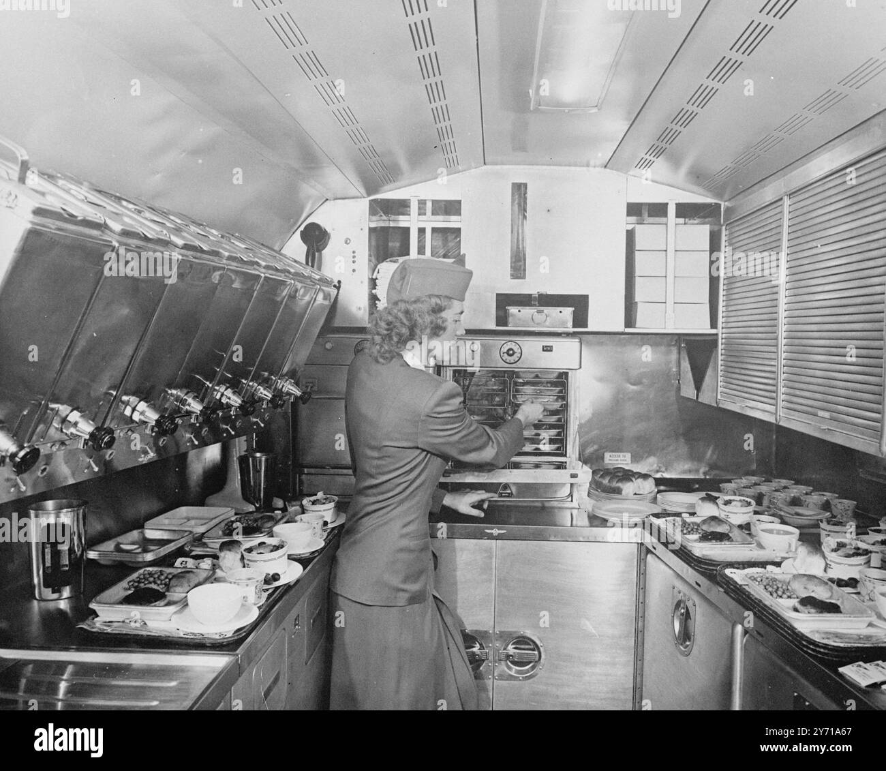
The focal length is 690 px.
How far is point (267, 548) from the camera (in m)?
2.314
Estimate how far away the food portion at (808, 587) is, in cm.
208.8
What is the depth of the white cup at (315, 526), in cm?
285.0
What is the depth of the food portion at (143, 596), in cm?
191.2
